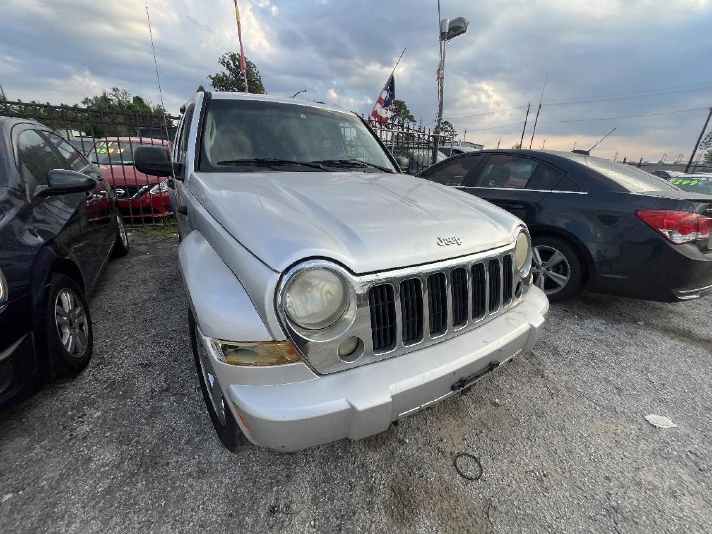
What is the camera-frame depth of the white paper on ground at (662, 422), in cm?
210.5
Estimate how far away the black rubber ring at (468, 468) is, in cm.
173.9
